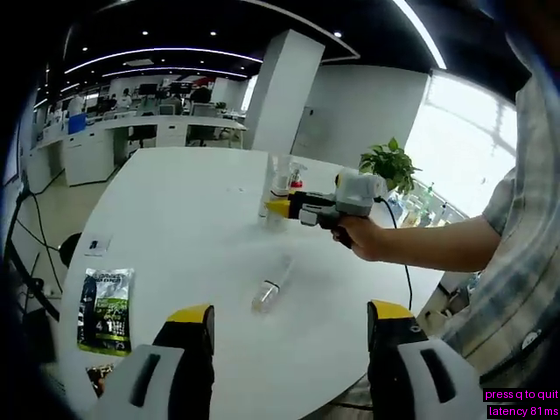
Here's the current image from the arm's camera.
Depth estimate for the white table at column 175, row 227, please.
Around 14.1 in.
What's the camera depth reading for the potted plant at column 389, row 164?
Around 35.7 in.
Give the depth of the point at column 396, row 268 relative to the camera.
Around 18.1 in.
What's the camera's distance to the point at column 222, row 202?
Around 19.7 in.
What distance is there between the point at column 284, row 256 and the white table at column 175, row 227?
Around 10.0 in.
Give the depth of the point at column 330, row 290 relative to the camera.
Around 13.3 in.
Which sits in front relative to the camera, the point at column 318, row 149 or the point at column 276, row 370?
The point at column 276, row 370.
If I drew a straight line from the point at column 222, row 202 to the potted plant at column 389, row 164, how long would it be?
Around 35.7 in.
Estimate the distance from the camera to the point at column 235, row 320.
Around 9.4 in.
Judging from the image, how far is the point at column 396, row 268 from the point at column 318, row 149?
Around 125.6 in.
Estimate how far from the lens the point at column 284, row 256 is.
Around 15.3 in.
